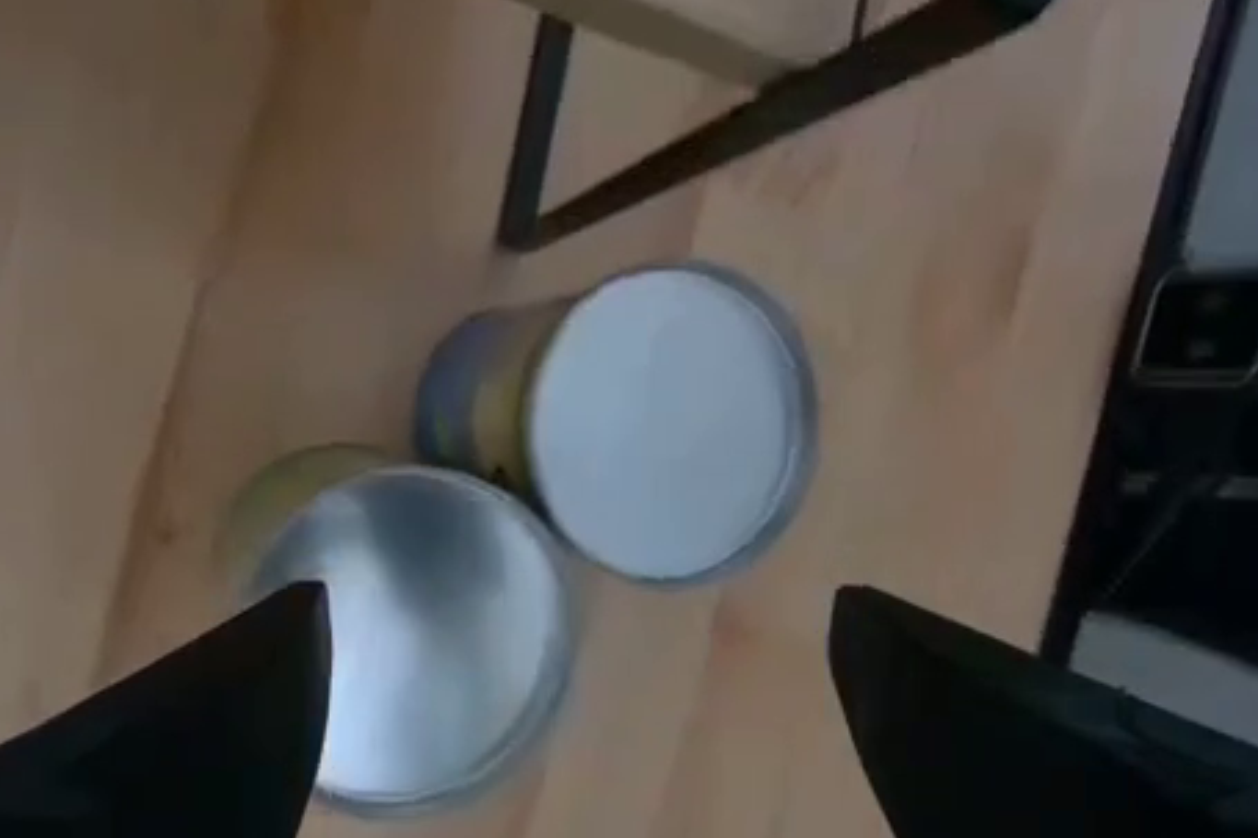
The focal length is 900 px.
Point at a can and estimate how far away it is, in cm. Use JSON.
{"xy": [615, 399], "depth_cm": 18.2}
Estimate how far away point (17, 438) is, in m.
0.230
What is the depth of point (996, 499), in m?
0.343
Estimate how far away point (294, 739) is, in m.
0.091
